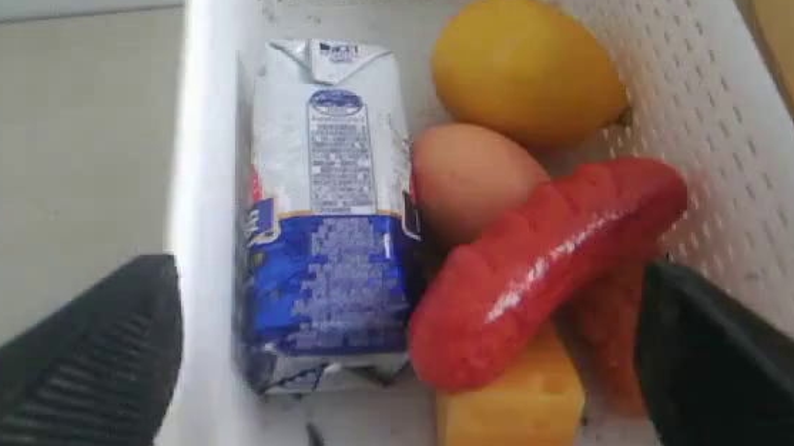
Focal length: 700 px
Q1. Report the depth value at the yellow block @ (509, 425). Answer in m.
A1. 0.168 meters

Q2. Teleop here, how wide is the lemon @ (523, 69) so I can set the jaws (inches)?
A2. 2.7 inches

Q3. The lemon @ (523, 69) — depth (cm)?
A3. 22.6 centimeters

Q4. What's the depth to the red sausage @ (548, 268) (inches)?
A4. 6.9 inches

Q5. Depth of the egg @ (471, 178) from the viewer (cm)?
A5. 21.4 centimeters

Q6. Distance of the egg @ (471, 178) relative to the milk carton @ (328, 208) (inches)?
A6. 1.9 inches

